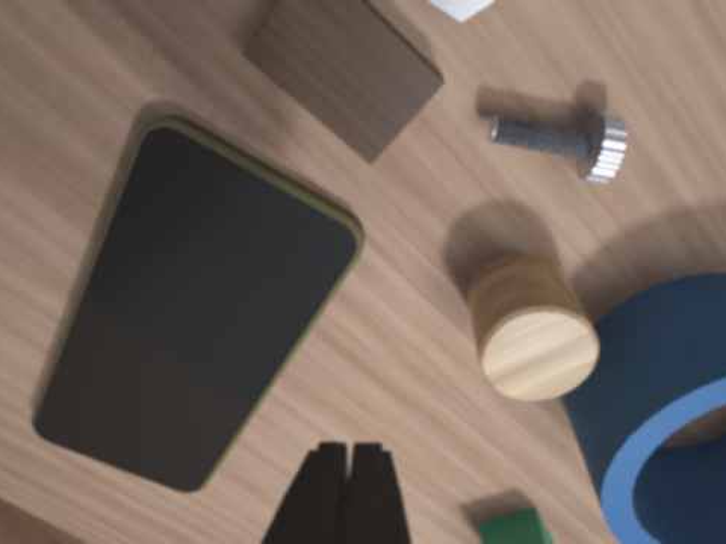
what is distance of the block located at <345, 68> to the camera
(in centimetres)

Close to 13.2 cm.

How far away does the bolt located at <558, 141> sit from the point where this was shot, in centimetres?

About 13.8 cm from the camera.

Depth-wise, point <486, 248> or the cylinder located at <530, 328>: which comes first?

It's the cylinder located at <530, 328>.

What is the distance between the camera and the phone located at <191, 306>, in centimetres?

Somewhere near 18.2 cm.

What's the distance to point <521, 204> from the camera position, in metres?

I'd estimate 0.162 m.

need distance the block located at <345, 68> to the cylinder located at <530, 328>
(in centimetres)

approx 8.6 cm

